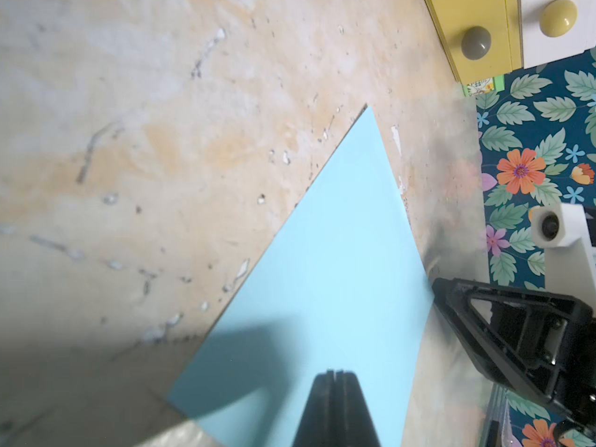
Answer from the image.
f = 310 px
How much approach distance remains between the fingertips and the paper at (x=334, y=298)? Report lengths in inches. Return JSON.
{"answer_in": 1.4}
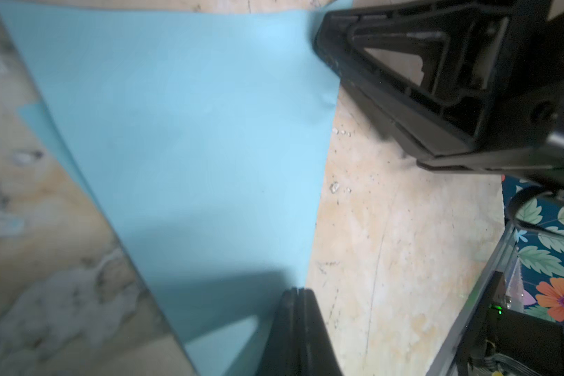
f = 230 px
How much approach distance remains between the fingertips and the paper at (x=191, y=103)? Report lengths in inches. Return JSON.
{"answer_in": 0.6}
